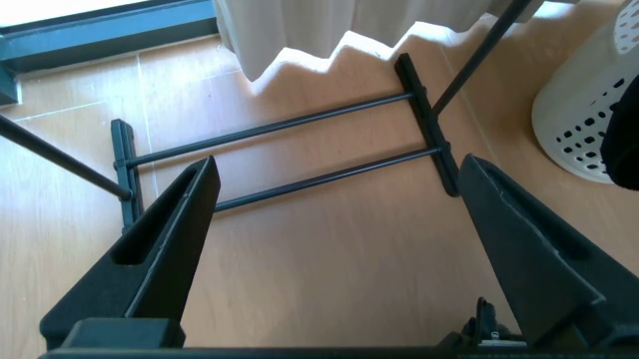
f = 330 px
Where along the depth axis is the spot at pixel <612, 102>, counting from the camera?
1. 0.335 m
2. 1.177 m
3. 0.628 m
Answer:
3
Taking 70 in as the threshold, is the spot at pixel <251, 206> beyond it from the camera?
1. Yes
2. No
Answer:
2
